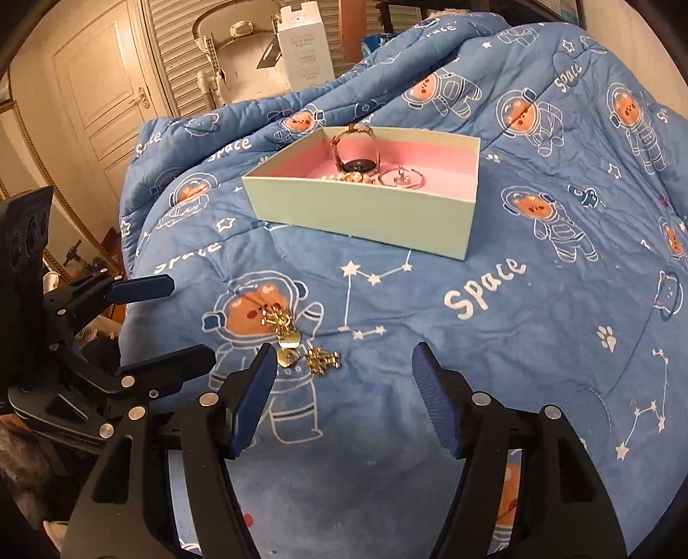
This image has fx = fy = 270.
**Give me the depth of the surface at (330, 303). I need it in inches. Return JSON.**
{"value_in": 6.5}

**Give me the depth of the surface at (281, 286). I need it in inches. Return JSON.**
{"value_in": 7.1}

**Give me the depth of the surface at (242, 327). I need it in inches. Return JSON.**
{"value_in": 6.3}

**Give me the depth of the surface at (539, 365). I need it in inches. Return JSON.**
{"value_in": 4.5}

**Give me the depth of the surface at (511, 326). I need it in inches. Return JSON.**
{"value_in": 5.3}

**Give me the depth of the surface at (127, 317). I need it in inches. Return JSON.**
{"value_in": 7.1}

